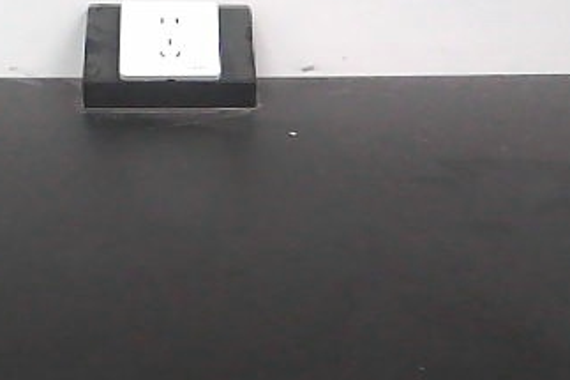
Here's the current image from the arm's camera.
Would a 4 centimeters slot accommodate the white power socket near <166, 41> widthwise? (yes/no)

No.

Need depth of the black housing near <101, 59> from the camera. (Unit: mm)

Approximately 739 millimeters.

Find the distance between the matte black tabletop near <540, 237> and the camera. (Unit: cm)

Approximately 54.1 centimeters.

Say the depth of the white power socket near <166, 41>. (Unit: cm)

Approximately 74.8 centimeters.

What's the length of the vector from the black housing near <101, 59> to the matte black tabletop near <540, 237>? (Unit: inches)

Approximately 15.5 inches.

